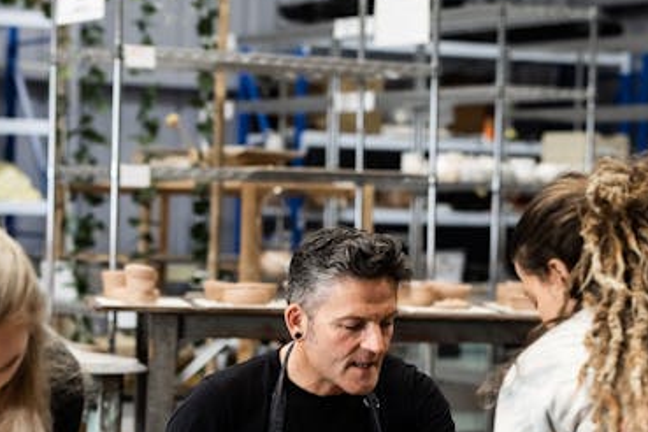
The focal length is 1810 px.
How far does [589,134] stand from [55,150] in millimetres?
3265

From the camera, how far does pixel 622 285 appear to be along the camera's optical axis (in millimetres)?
2503

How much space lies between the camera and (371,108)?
10.4 metres

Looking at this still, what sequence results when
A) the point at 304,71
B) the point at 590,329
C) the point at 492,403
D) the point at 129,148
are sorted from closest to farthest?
the point at 590,329 < the point at 492,403 < the point at 304,71 < the point at 129,148

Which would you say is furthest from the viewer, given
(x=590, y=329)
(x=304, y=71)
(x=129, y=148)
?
(x=129, y=148)

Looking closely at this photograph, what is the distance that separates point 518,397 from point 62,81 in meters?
6.32

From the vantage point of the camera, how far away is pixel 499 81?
30.5 ft

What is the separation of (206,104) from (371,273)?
5553mm

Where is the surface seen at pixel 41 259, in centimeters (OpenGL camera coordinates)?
(-151, -23, -958)

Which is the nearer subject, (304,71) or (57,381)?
(57,381)

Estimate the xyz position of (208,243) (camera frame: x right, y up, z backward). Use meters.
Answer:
(-0.57, -0.13, -8.85)

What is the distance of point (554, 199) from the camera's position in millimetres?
2648

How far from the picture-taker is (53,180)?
757cm

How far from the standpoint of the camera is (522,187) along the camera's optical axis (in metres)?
9.61

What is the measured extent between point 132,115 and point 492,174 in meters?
3.15

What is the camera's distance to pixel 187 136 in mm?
12299

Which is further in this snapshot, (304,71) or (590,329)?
(304,71)

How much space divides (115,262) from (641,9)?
7691 millimetres

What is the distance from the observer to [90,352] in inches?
242

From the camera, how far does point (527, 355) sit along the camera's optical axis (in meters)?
2.55

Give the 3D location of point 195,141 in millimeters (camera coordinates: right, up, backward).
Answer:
(-869, 506, -12238)

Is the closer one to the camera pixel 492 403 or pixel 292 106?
pixel 492 403

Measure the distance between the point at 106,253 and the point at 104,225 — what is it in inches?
45.9
